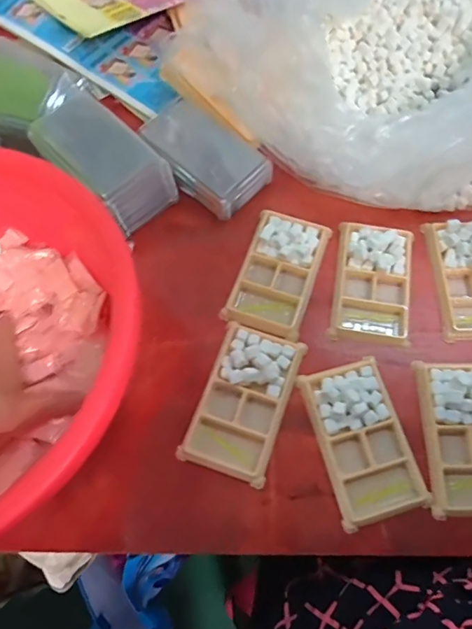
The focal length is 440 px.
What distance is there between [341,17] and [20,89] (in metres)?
0.424

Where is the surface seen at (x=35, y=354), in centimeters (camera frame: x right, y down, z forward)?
(-18.2, 3.7, 40.9)

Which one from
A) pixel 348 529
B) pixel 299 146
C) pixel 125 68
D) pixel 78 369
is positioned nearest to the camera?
pixel 348 529

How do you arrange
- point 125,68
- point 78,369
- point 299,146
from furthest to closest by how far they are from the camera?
1. point 125,68
2. point 299,146
3. point 78,369

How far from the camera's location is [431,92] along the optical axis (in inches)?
22.28

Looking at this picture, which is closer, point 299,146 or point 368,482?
point 368,482

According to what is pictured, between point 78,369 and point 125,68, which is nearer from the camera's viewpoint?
point 78,369

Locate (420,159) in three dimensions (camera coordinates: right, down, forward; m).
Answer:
(0.200, -0.168, 0.469)

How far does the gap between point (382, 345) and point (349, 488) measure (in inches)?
5.50

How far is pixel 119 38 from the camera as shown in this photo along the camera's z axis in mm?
600

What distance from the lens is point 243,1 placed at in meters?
0.507

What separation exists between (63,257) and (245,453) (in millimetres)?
258

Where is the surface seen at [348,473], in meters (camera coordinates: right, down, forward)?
(0.098, 0.139, 0.375)

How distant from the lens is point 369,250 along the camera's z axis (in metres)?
0.460

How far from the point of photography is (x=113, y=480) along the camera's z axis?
383mm

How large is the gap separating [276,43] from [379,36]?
218mm

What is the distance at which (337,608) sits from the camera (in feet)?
1.232

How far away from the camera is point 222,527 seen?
0.369 meters

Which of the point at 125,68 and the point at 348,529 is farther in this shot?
the point at 125,68

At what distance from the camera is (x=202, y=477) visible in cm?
38.7

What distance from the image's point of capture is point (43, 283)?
1.439 ft

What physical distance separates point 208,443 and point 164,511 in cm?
6.7

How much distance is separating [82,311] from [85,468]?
142mm
